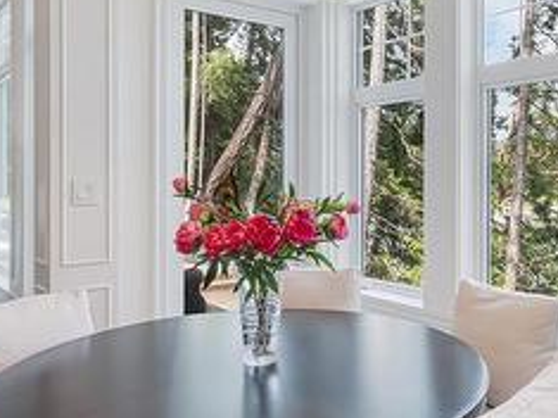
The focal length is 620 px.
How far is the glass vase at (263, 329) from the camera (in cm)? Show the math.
Edge pixels: (259, 294), (261, 367)
Actual span ≈ 19.6 cm
Span in the image = √((261 - 259)² + (367 - 294)²) = 73 px
Depth = focal length × actual span / span in the image = 620 × 19.6 / 73 = 166.5 cm
